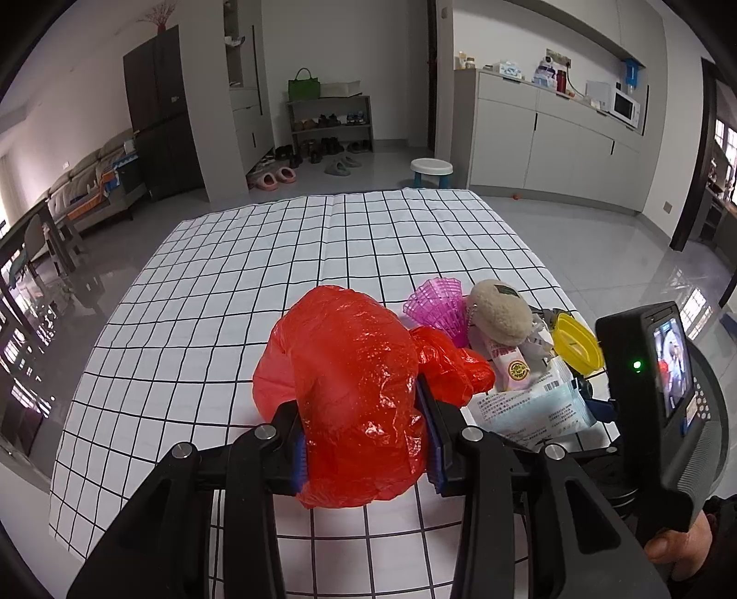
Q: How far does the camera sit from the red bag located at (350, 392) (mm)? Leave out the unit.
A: 88
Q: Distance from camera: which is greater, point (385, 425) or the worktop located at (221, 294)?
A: worktop located at (221, 294)
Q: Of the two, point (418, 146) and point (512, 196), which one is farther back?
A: point (418, 146)
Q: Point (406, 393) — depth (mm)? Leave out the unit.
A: 91
